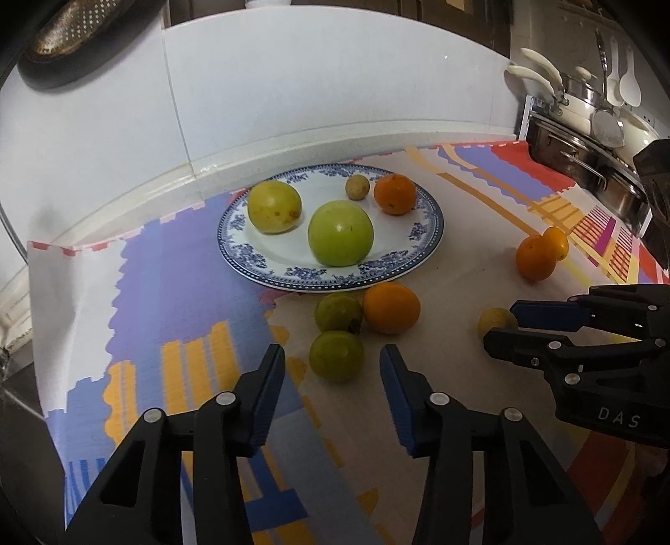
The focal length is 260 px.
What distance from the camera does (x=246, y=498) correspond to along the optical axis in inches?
3.65

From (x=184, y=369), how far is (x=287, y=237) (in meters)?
0.142

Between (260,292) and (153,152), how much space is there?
229 mm

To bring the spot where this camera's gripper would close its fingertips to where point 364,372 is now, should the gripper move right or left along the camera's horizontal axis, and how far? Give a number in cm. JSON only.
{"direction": "right", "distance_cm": 1.9}

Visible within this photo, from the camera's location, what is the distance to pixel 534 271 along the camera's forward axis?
0.543 feet

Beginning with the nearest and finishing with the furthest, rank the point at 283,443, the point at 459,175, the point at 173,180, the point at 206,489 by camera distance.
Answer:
the point at 206,489, the point at 283,443, the point at 173,180, the point at 459,175

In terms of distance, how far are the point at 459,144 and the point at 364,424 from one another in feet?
1.627

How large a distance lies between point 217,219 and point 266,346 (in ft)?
0.563

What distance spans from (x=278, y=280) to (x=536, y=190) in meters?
0.440

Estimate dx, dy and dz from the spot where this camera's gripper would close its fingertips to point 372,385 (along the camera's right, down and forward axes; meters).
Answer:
(0.023, 0.022, 0.006)

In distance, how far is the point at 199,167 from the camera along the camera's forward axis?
26.6 centimetres

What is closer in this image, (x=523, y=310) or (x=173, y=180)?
(x=523, y=310)

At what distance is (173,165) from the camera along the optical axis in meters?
0.247

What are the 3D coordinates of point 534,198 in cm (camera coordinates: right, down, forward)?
(31.4, -13.3, 29.1)

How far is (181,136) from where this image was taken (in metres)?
0.228

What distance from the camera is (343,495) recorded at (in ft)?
0.313

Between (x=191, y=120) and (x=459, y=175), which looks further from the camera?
(x=459, y=175)

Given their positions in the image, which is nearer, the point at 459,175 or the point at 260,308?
the point at 260,308

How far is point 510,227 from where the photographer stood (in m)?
0.237

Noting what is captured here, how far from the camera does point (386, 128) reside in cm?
33.9

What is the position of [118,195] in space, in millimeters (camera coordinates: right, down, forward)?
(-269, -113, 227)

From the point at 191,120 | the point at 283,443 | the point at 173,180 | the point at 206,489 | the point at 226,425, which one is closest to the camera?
the point at 206,489

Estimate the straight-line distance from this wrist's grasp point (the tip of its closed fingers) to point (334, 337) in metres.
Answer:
0.008

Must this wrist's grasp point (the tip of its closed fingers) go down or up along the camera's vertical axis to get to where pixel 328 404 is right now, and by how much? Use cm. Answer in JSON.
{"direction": "down", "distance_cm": 3.1}

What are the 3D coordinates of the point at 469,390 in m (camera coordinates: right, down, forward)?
(0.081, 0.062, 0.127)

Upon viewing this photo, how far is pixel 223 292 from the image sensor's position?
0.623 feet

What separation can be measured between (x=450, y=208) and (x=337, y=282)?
0.177 metres
